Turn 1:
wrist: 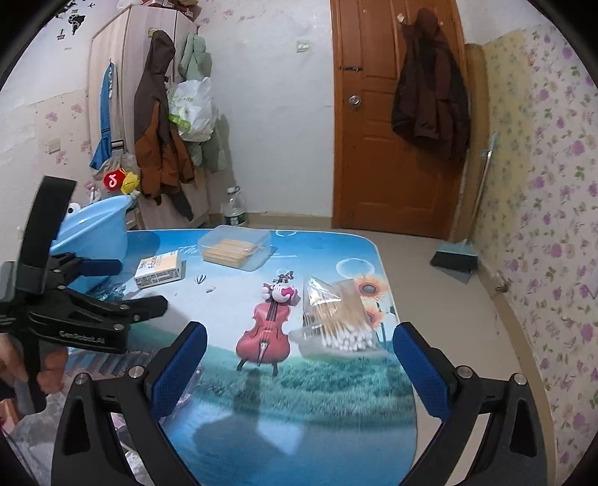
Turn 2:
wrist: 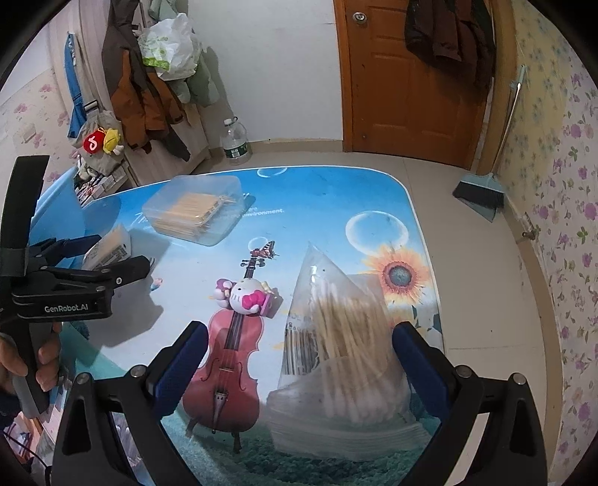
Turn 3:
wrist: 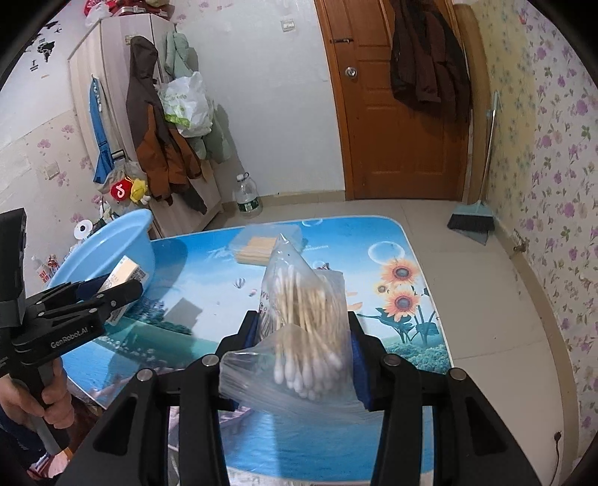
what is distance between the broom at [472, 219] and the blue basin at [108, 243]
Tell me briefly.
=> approx 61.3 inches
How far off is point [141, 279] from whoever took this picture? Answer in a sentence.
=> I'd estimate 7.1 inches.
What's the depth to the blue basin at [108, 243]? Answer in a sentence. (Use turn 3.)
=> The depth is 14.0 inches.
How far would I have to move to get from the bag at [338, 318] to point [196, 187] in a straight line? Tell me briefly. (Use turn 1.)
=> Straight line: 63.3 inches.
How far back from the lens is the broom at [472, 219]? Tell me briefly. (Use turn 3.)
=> Roughly 40.4 inches.
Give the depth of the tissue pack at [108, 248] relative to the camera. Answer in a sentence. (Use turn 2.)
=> Its depth is about 6.3 inches.
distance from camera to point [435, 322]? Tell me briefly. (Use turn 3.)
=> 7.5 inches.
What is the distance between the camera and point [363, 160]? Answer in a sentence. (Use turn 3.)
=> It's about 54.4 inches away.
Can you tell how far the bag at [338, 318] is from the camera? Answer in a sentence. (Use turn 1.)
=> The bag at [338, 318] sits about 7.4 inches away.
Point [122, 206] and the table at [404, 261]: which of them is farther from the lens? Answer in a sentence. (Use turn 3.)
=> Point [122, 206] is the more distant one.
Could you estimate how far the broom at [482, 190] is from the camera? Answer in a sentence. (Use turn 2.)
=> The broom at [482, 190] sits about 34.0 inches away.
